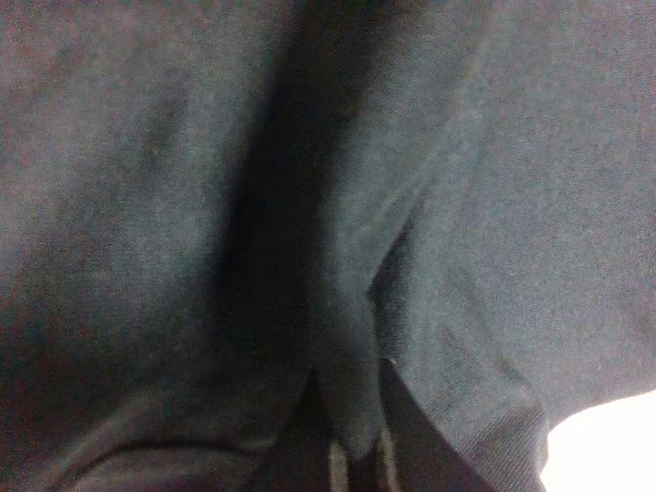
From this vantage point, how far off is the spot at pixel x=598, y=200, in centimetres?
About 14.3 centimeters
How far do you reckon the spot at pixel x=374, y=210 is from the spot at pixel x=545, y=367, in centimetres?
About 7.0 centimeters
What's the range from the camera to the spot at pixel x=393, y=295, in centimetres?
About 12.4 centimeters
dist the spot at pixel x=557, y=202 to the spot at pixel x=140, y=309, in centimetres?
About 9.2 centimeters
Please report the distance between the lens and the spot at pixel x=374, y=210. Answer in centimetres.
About 11.6 centimeters
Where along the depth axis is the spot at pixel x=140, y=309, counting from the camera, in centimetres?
About 10.2 centimeters
